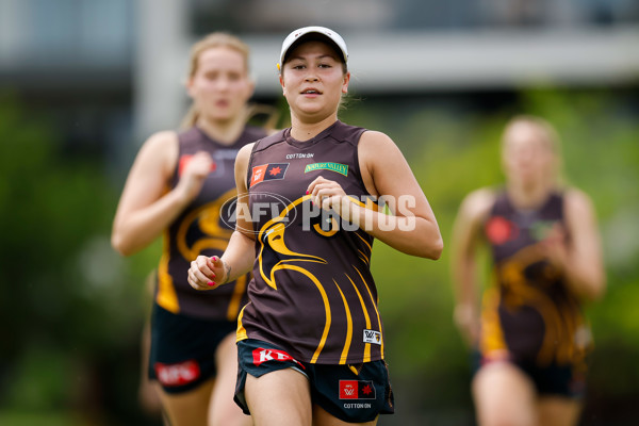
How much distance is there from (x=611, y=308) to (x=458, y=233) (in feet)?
34.8

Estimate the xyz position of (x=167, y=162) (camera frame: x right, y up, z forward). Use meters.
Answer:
(-0.83, 0.28, 10.73)

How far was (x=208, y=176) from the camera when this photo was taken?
1066cm

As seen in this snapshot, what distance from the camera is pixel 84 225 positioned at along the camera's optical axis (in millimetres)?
33250

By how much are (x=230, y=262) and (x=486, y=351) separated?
639cm

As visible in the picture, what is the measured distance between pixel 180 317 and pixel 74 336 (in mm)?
21411

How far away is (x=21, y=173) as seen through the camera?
32.9 meters

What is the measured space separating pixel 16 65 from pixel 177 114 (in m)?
7.52

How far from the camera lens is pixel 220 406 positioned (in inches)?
392

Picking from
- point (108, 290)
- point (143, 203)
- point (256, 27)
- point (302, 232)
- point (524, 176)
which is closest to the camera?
point (302, 232)

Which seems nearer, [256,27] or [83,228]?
[83,228]

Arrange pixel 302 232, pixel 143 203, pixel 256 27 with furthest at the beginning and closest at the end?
pixel 256 27
pixel 143 203
pixel 302 232

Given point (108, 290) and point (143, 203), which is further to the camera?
point (108, 290)

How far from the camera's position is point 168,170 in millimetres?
10734

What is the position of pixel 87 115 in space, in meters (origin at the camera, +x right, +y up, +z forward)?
(-6.99, 2.94, 59.06)

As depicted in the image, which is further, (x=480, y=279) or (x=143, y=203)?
(x=480, y=279)

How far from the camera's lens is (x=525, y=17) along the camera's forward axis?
5509 centimetres

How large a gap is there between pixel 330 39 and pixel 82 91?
51.6 meters

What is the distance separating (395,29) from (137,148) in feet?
74.7

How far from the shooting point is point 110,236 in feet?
107

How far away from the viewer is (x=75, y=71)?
2302 inches

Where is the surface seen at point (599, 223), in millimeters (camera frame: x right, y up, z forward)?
(3810, -138, 26656)

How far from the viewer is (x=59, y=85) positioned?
5859 centimetres
